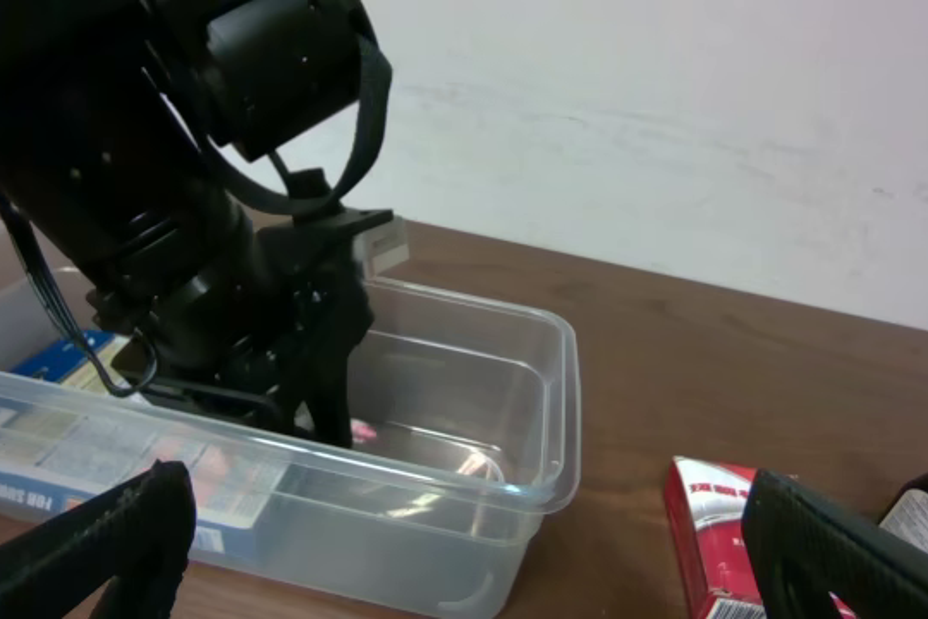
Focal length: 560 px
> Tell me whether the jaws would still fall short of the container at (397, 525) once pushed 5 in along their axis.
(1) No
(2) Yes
(1)
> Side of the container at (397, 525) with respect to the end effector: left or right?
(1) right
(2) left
(2)
